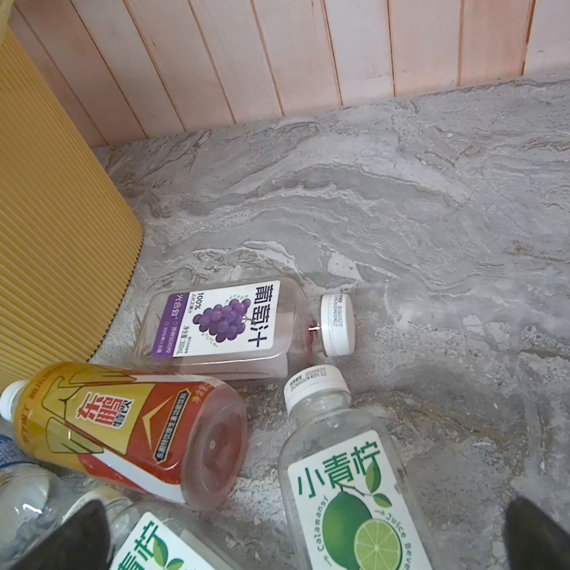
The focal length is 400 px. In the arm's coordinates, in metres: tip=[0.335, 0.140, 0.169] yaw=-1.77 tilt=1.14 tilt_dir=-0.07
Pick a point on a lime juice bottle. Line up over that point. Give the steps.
Lime juice bottle: at (355, 531)
Spot straight below the gripper: (370, 567)
Error right in the picture ≈ -0.006 m
Error up in the picture ≈ 0.014 m
Picture right, in the arm's axes = (cos(yaw), sin(yaw)) = (cos(-1.77), sin(-1.77)) = (-0.198, -0.980)
Picture up, in the arm's axes = (-sin(yaw), cos(yaw)) = (0.980, -0.198)
Move = error right × picture right + error up × picture up = -0.006 × (-0.198, -0.980) + 0.014 × (0.980, -0.198) = (0.015, 0.003) m
New position = tip + move = (0.335, 0.140) + (0.015, 0.003) = (0.350, 0.143) m
Length of the move = √(0.015² + 0.003²) = 0.015 m
Lined up to begin with (within 0.02 m)? 0.015 < 0.02, so yes
